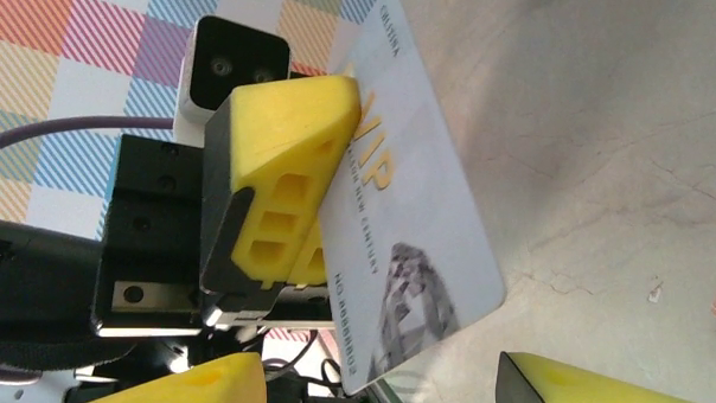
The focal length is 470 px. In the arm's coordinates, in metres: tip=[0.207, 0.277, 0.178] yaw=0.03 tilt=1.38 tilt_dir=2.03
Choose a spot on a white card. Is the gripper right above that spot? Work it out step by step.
White card: pixel (411, 267)
Going straight down, the gripper lands at: (385, 377)
Error right in the picture ≈ 0.015 m
Error up in the picture ≈ 0.018 m
Picture right, in the arm's axes = (cos(yaw), sin(yaw)) = (cos(0.03), sin(0.03)) = (1.000, 0.030)
Picture up, in the arm's axes = (-sin(yaw), cos(yaw)) = (-0.030, 1.000)
Move = error right × picture right + error up × picture up = 0.015 × (1.000, 0.030) + 0.018 × (-0.030, 1.000) = (0.014, 0.018) m
Goal = tip + move = (0.207, 0.277) + (0.014, 0.018) = (0.221, 0.295) m
Length of the move = √(0.014² + 0.018²) = 0.023 m
Lined up (within 0.02 m)? 0.023 ≥ 0.02, so no
